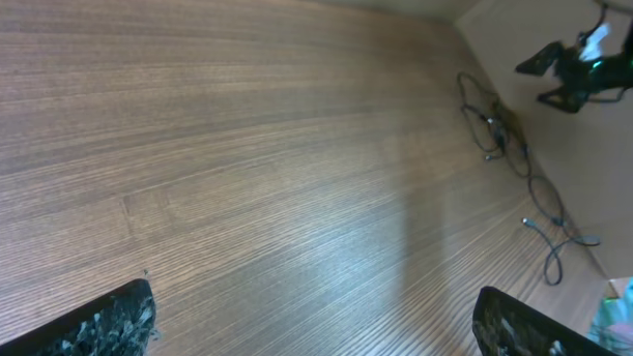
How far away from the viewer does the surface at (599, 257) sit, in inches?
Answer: 33.3 inches
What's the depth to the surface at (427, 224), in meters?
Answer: 0.532 meters
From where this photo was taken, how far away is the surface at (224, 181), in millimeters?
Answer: 372 millimeters
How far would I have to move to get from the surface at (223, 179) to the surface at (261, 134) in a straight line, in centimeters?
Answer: 8.5 centimeters
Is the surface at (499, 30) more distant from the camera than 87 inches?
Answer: no
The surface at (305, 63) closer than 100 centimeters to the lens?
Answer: yes
